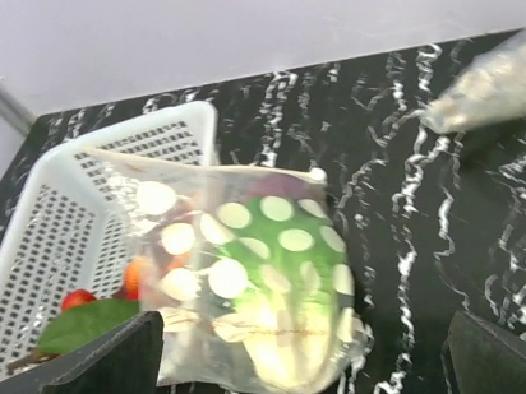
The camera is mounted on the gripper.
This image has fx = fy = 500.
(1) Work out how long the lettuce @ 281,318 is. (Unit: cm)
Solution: About 16.9 cm.
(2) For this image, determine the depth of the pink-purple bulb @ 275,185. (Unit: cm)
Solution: About 47.5 cm.
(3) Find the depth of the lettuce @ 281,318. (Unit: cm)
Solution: About 38.8 cm.
